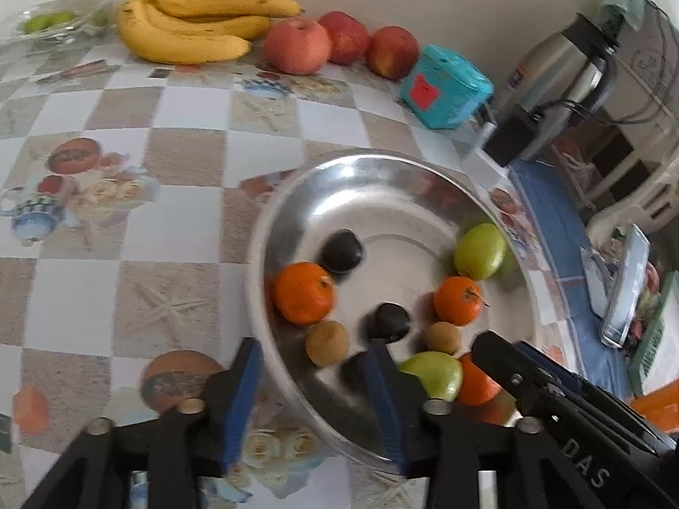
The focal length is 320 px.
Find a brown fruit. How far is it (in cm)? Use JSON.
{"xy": [325, 342], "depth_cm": 17.4}
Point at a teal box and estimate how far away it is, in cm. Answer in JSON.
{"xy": [444, 86], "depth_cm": 29.4}
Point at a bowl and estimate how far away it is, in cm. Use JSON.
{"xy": [407, 211], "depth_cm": 26.1}
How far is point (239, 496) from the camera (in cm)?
13.6
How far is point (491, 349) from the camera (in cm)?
13.1
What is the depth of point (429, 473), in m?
0.06
